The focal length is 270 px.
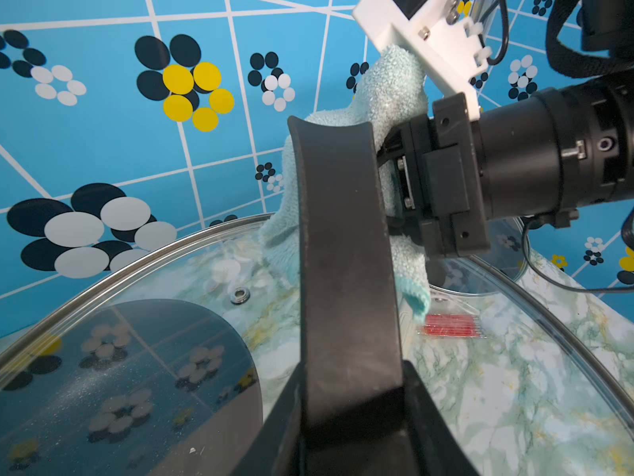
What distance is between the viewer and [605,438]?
1.109ft

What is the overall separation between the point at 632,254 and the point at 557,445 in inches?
14.68

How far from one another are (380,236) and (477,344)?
447mm

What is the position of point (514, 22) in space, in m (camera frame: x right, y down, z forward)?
(0.395, -0.404, 0.464)

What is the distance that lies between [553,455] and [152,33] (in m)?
0.695

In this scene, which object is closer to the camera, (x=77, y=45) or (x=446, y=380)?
(x=77, y=45)

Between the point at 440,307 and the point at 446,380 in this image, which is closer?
the point at 446,380

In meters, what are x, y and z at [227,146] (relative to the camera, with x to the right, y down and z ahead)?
(-0.138, -0.139, 0.437)

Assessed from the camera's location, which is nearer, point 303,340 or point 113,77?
point 303,340

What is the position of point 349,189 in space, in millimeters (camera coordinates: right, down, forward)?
(13, -17, 98)

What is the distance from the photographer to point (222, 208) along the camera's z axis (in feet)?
1.664

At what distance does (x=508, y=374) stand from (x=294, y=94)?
54.2 centimetres

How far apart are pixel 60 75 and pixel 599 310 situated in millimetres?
874

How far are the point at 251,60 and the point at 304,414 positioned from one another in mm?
414

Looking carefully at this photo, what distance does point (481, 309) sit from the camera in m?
0.463

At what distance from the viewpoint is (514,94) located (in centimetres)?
51.2

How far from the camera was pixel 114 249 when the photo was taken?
17.80 inches

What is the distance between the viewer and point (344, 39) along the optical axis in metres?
0.415

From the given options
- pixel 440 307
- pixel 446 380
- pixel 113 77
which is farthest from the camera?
pixel 440 307

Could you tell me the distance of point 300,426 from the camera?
0.079 meters

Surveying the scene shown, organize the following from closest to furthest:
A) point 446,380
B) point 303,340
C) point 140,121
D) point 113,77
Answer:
point 303,340, point 113,77, point 140,121, point 446,380

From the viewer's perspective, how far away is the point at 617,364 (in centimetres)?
39.7

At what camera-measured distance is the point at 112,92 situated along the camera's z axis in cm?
32.9
